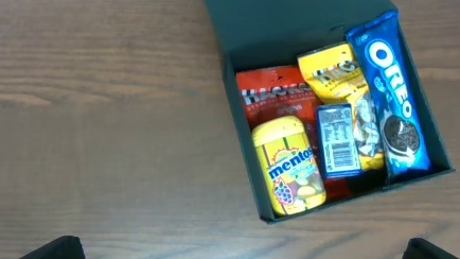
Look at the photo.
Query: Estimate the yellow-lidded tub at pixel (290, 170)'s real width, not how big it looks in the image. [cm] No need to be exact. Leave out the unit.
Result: 5
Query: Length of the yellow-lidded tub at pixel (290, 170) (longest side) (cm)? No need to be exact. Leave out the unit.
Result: 9
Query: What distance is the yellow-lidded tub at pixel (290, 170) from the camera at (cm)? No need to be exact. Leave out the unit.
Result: 33
